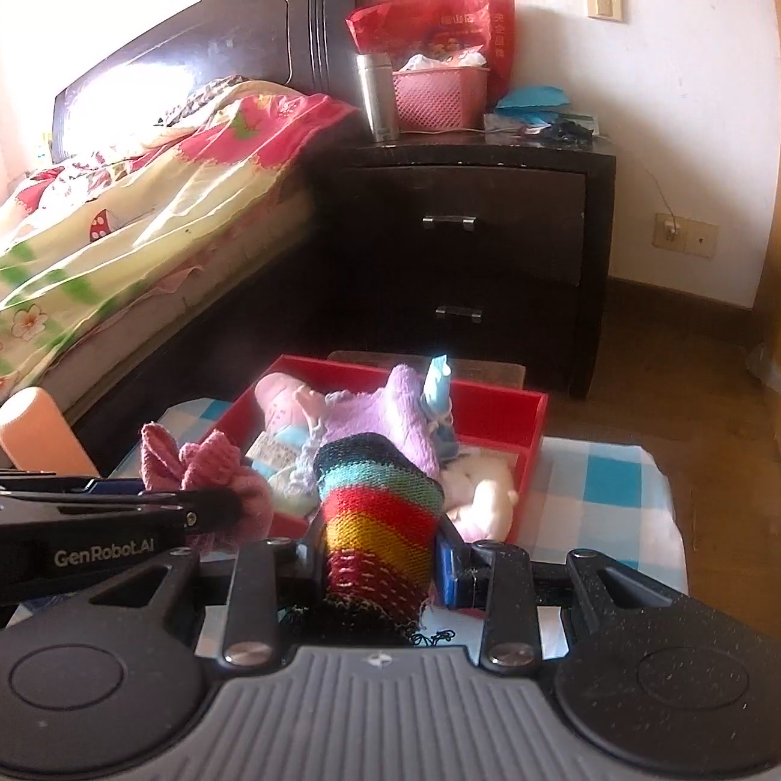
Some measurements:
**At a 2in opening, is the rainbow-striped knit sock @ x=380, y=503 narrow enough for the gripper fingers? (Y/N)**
Y

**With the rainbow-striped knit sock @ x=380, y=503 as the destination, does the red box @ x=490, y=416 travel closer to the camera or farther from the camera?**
closer

